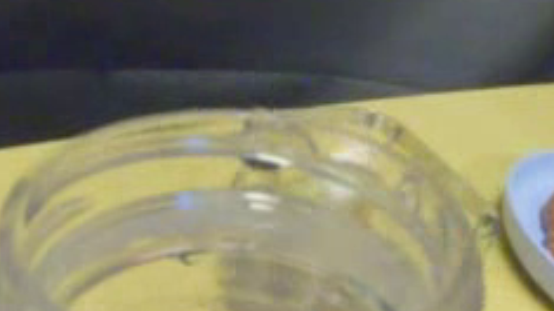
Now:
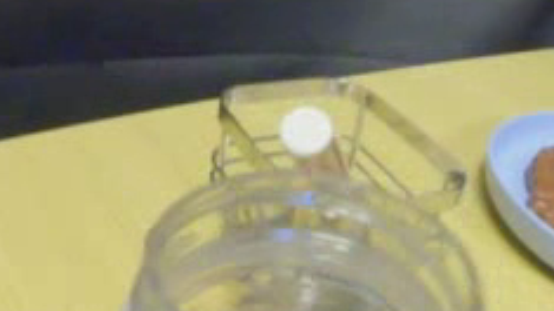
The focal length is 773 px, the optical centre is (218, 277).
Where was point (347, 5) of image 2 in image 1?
[362, 27]
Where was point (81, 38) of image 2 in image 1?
[91, 47]
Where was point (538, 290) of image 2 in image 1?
out of view
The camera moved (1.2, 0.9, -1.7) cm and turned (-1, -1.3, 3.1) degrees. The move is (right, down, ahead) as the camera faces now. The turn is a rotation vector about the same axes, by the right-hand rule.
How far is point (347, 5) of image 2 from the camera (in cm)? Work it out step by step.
Match in image 1: (362, 27)
Lens distortion: too large to triangulate
Estimated depth: about 64.3 cm
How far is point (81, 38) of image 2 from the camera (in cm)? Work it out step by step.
Match in image 1: (91, 47)
Lens distortion: too large to triangulate
Estimated depth: about 56.0 cm
